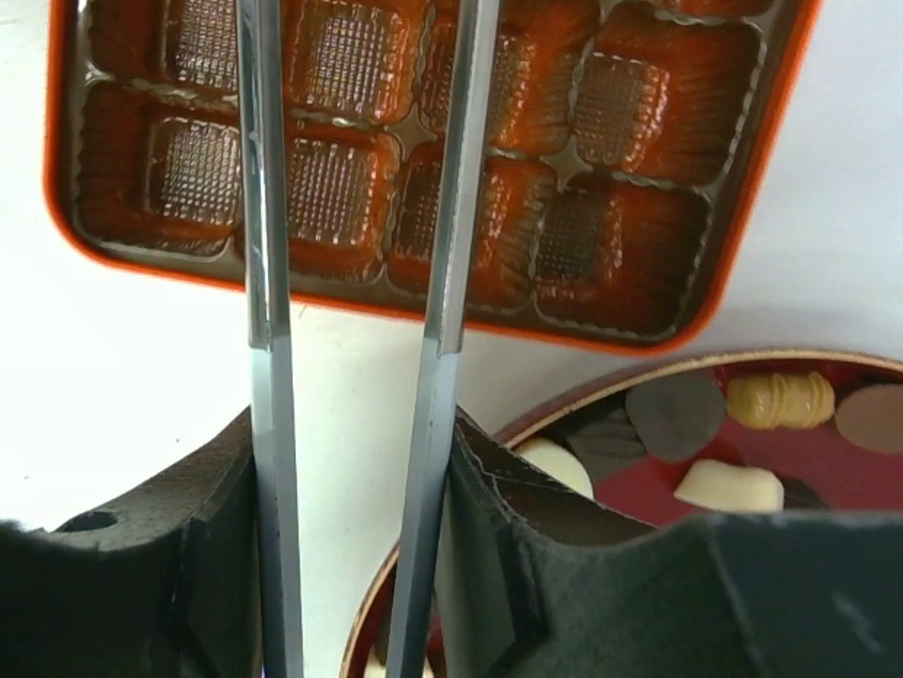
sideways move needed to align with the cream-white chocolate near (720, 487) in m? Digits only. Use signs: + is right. 0.133
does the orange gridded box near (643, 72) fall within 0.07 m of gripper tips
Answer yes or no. No.
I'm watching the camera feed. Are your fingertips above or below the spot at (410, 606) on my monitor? Above.
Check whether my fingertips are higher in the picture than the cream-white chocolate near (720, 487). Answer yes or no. Yes.
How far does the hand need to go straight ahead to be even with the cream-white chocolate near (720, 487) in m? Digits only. 0.018
